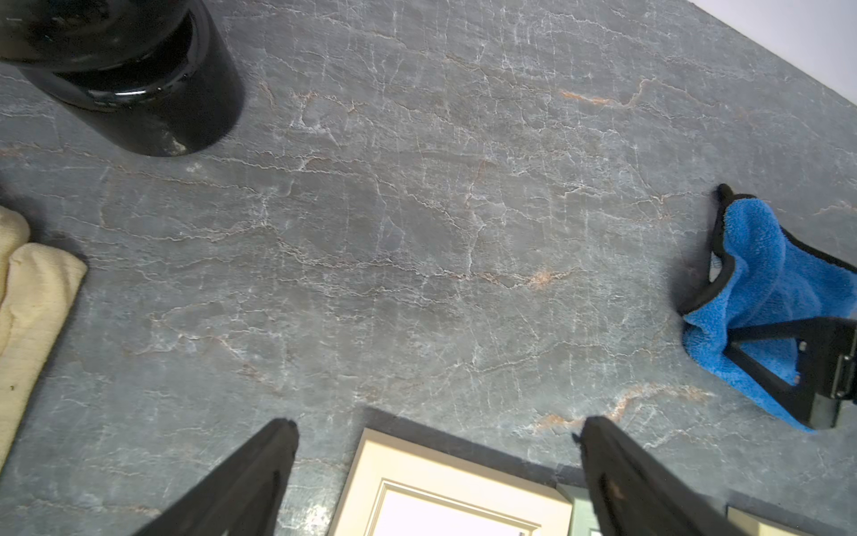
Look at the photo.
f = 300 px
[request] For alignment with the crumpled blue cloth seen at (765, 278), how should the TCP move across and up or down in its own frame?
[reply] right by 289 mm, down by 39 mm
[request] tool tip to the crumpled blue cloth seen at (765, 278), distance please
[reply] around 334 mm
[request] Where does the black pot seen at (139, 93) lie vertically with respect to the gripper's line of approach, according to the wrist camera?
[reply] up by 92 mm
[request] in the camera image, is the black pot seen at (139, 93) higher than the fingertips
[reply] yes
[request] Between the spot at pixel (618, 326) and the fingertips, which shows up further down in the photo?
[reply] the fingertips
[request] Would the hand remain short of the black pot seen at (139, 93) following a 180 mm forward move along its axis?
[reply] no
